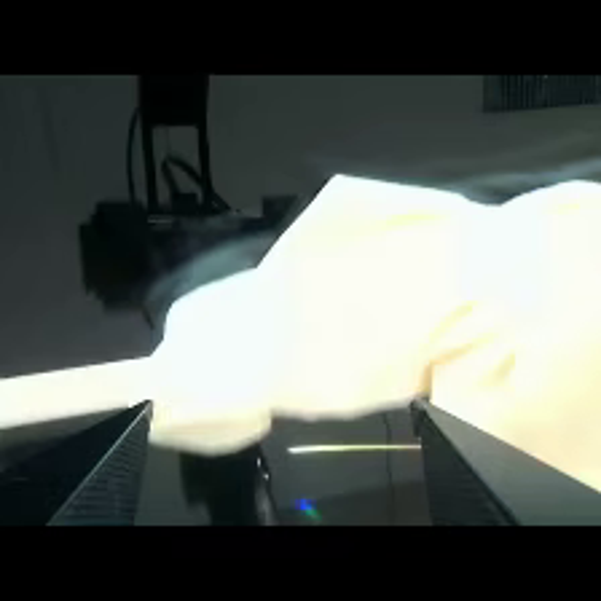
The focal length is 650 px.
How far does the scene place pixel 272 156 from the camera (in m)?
0.250

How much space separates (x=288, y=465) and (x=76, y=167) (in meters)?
0.146

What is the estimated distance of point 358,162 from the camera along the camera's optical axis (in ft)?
0.840

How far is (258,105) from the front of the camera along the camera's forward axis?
0.798 ft

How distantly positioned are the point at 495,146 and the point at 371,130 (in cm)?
5.2

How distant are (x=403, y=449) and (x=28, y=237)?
174 millimetres

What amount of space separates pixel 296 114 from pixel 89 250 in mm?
94

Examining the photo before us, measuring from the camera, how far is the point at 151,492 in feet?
0.881

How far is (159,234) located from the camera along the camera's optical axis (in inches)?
9.45

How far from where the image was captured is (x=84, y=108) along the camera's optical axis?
21.6 cm

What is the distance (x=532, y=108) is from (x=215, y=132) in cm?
12.7

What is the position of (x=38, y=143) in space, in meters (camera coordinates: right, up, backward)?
(-0.081, 0.057, -0.217)

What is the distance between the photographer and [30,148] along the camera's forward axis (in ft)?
0.713

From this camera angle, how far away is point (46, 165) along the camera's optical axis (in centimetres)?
22.0

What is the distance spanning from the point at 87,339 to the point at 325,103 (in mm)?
129

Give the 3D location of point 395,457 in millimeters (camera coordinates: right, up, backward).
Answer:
(50, -64, -280)

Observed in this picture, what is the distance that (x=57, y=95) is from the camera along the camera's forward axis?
21.3cm

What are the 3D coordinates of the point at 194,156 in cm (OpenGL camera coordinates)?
(-3.1, 5.6, -23.6)
